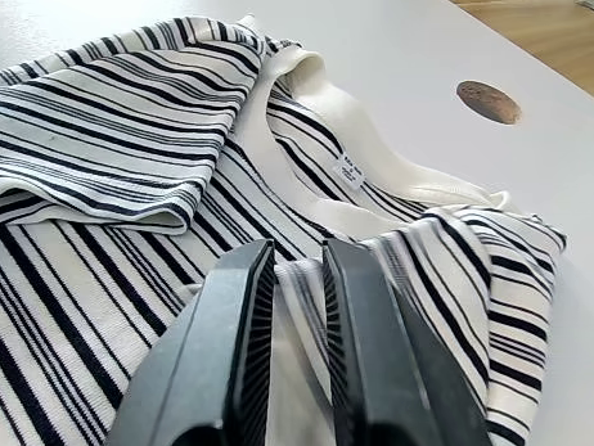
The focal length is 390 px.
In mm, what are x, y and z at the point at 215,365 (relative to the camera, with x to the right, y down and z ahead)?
(-13, 22, 61)

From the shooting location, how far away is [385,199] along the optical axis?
7.28 inches

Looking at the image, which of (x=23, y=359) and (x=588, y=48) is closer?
(x=23, y=359)

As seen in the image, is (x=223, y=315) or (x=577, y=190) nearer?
(x=223, y=315)

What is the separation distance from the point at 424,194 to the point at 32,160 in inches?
6.48

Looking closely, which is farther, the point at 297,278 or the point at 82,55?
the point at 82,55

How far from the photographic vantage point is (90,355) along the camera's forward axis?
0.381 feet

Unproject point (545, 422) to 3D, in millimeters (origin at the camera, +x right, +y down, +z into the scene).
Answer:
(90, 72, 139)

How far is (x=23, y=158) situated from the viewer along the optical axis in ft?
0.470

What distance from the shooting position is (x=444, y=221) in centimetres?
15.0

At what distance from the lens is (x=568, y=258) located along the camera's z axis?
19.6 centimetres

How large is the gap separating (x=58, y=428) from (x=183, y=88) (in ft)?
0.477

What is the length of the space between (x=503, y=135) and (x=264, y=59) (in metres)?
0.166

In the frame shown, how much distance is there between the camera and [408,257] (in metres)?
0.139

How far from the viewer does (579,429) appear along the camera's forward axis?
13.9cm

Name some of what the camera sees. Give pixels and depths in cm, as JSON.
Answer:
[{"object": "small white label", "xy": [349, 170], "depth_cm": 18.9}]

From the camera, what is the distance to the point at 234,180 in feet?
0.554

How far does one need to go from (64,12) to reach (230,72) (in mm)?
110
